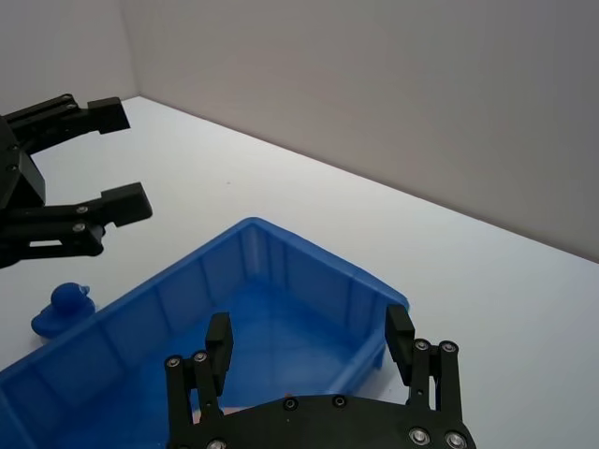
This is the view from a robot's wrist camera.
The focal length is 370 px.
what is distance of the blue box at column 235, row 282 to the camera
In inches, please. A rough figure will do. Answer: 15 inches.
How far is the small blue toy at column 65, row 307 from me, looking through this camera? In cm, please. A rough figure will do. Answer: 33 centimeters.
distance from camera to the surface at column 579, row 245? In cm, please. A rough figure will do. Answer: 42 centimeters.
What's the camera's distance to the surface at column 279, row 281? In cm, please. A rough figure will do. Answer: 38 centimeters.
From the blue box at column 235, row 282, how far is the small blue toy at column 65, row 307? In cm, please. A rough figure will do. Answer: 15 centimeters.
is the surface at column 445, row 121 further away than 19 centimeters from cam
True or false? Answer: True.
